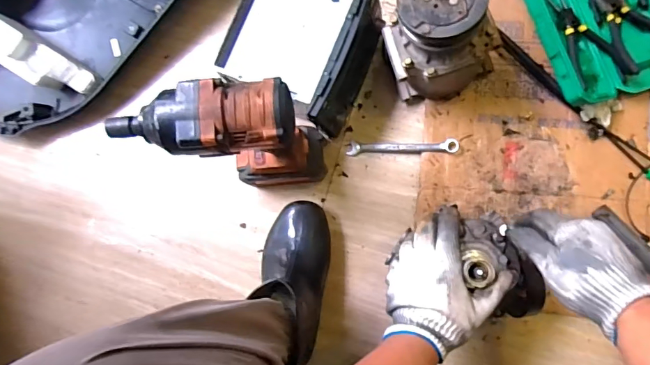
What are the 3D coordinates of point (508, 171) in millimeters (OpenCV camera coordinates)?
(280, -17, 641)

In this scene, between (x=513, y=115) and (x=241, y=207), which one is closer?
(x=513, y=115)

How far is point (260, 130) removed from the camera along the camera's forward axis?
1.391ft

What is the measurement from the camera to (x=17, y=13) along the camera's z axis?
0.78 meters

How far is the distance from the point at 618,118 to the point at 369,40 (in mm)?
392

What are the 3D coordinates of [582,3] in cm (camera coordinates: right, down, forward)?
(38.4, -26.7, 62.7)

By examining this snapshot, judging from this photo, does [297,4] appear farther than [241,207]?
No

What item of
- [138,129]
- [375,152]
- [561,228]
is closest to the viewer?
[561,228]

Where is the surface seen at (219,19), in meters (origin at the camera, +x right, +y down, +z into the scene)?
(-0.188, -0.292, 0.785)

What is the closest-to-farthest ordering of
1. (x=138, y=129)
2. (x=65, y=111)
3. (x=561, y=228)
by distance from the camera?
(x=561, y=228) < (x=138, y=129) < (x=65, y=111)

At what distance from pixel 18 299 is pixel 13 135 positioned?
0.28 metres

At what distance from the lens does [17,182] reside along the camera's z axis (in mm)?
790

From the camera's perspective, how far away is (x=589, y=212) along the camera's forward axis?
610 mm

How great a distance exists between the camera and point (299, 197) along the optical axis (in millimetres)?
679

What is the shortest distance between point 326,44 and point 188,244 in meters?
0.39

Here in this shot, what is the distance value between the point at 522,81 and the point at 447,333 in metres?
0.42

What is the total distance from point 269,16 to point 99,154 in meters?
0.39

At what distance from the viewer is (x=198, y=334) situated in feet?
1.08

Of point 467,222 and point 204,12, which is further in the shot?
point 204,12

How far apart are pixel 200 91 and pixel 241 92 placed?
38 mm

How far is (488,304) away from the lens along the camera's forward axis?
0.45m

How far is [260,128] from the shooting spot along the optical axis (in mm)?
423

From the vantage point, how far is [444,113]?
0.66 m
